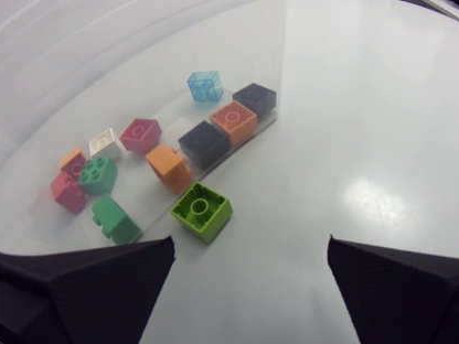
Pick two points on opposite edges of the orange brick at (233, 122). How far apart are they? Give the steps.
Actual size ≈ 2.8 cm
Edges: (224, 130), (249, 109)
Size in pixels = √((249 - 224)² + (130 - 109)²) = 33 px
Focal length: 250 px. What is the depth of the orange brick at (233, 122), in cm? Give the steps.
Distance = focal length · actual size / size in pixels = 250 · 2.8 / 33 = 21.2 cm
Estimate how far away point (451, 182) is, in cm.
17.6
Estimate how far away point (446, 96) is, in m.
0.25
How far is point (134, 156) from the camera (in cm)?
14.1
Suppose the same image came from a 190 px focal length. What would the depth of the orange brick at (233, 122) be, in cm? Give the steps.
Distance = focal length · actual size / size in pixels = 190 · 2.8 / 33 = 16.1 cm
